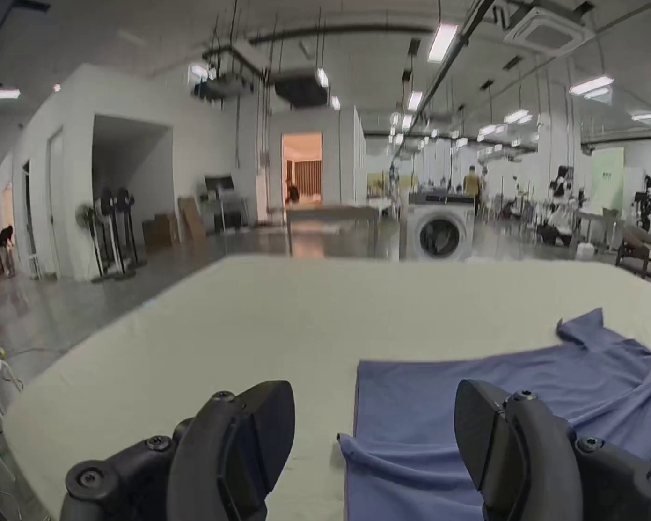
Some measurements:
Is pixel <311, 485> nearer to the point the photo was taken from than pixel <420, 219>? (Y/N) Y.
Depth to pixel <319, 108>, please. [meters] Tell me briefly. 6.43 m from the camera.
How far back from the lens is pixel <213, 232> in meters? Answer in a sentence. Its depth is about 5.89 m.
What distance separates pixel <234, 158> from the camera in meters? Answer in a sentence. I'd say 6.39 m.
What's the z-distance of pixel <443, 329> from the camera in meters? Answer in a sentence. It's roughly 0.53 m from the lens.
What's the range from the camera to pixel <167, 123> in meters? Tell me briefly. 4.29 m or so.
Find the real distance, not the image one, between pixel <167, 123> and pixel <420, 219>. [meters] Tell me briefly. 5.13 m
